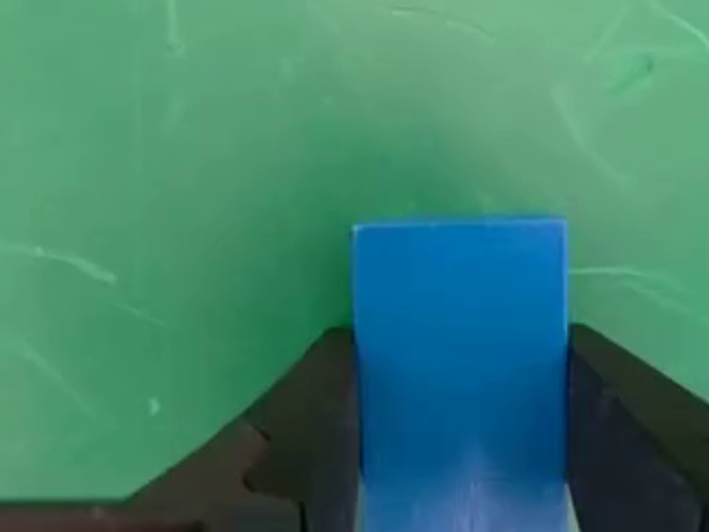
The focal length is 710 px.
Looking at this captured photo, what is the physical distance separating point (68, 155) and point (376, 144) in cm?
4.2

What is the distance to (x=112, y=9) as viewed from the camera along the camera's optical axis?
0.095 metres

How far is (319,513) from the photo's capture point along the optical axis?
7.4cm

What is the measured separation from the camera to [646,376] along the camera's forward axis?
8.4 cm

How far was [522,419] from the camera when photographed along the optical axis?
0.297 ft

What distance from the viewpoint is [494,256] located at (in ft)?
0.291

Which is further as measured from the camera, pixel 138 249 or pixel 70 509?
pixel 138 249

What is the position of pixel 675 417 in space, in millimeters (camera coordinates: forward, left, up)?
(73, -33, -16)

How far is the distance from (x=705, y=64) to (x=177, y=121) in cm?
7.5

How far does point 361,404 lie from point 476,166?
0.036 metres

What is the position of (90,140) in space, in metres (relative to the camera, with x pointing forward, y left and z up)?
(0.098, 0.036, 0.017)

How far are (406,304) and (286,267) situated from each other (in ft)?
0.066

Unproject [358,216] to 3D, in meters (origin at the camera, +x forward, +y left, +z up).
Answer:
(0.100, -0.001, 0.007)

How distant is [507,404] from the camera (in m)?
0.090

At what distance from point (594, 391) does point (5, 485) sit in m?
0.084

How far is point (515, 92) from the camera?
0.319ft

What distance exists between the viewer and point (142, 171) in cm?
9.8

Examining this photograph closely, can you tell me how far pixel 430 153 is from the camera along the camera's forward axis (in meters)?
0.098

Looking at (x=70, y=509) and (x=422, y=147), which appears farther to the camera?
(x=422, y=147)

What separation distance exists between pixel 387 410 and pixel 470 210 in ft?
0.100
